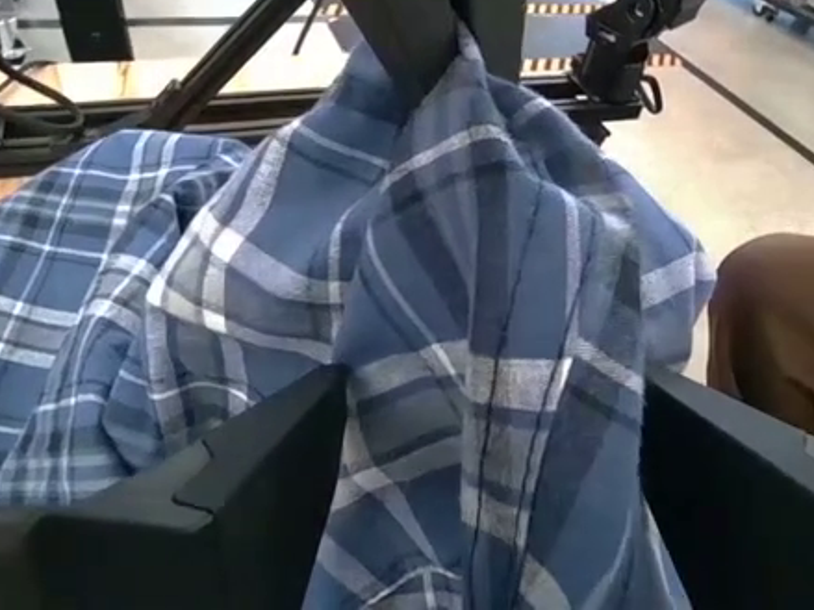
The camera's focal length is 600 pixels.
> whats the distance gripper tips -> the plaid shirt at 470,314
2.4 centimetres
